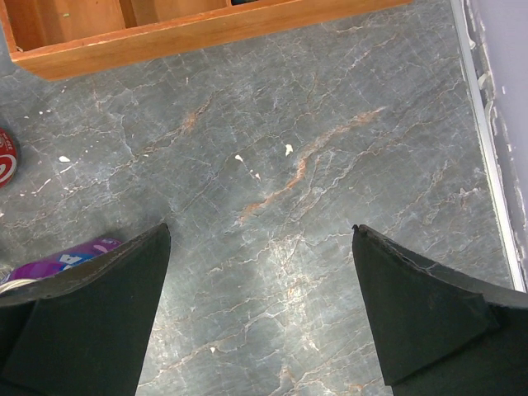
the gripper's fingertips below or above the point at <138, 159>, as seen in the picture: below
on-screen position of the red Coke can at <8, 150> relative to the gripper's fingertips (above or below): above
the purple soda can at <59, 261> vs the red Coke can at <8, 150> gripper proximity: purple soda can
